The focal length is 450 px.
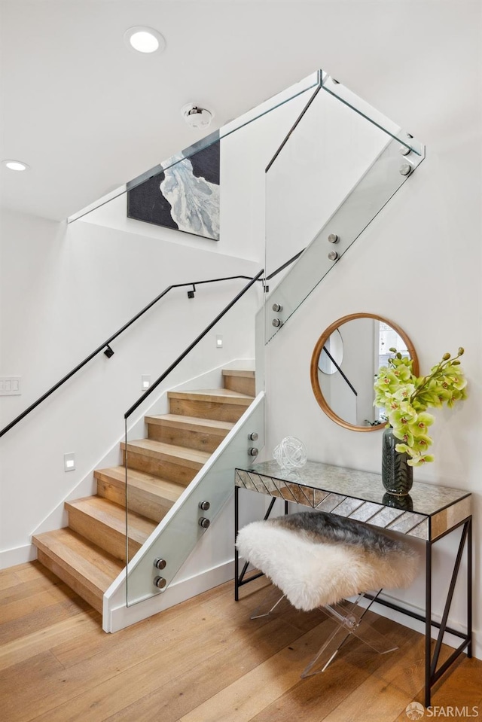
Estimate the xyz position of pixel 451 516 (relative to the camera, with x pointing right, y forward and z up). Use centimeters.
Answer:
(89, 189, -66)

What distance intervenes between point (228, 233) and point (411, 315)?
2734mm

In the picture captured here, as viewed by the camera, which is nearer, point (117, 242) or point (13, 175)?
point (13, 175)

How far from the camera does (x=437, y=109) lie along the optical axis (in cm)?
194

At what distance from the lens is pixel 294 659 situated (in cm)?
205

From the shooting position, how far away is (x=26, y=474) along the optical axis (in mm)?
3135

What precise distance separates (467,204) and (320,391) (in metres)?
1.24

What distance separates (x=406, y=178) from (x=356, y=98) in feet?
1.59

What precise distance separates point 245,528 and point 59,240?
243 cm

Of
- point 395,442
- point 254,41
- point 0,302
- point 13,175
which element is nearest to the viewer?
point 254,41

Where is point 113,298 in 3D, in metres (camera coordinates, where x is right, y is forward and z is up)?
(-1.03, 3.61, 0.51)

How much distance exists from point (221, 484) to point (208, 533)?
30cm

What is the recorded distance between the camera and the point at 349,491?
82.9 inches

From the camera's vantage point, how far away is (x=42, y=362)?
10.5 feet

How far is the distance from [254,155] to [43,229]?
2.62 metres

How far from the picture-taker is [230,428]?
9.27ft

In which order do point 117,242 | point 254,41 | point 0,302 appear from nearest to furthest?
1. point 254,41
2. point 0,302
3. point 117,242

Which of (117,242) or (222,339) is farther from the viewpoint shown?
(117,242)

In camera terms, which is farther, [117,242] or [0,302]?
[117,242]

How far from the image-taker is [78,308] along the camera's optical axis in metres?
3.42

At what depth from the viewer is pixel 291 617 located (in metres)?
2.41

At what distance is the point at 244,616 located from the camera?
7.89 ft

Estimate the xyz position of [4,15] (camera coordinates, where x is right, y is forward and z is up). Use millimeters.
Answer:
(-744, 1400, 1085)
